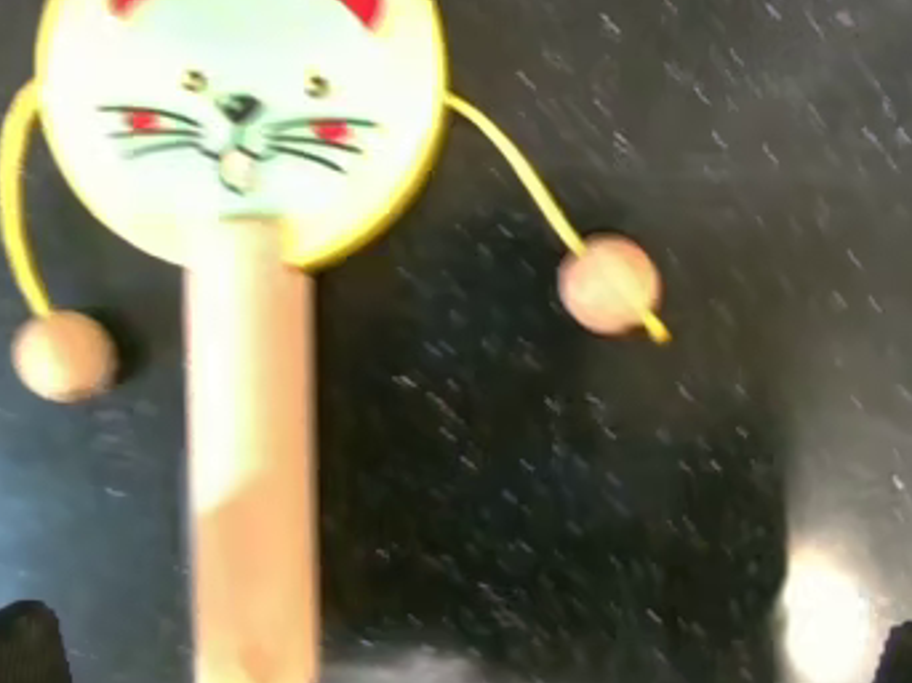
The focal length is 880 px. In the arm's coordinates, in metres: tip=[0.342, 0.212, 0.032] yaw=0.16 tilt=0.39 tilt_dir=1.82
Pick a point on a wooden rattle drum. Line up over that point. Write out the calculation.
Wooden rattle drum: at (241, 100)
Going straight down, the gripper lands at: (479, 571)
Offset right in the image ≈ -0.031 m
Offset up in the image ≈ 0.061 m
Image right, in the arm's axes = (cos(yaw), sin(yaw)) = (cos(0.16), sin(0.16)) = (0.987, 0.159)
Image up, in the arm's axes = (-sin(yaw), cos(yaw)) = (-0.159, 0.987)
Move = offset right × image right + offset up × image up = -0.031 × (0.987, 0.159) + 0.061 × (-0.159, 0.987) = (-0.040, 0.055) m
Target = tip + move = (0.342, 0.212) + (-0.040, 0.055) = (0.302, 0.267) m
Length of the move = √((-0.040)² + 0.055²) = 0.068 m
Lined up to begin with (within 0.02 m)? 0.068 ≥ 0.02, so no
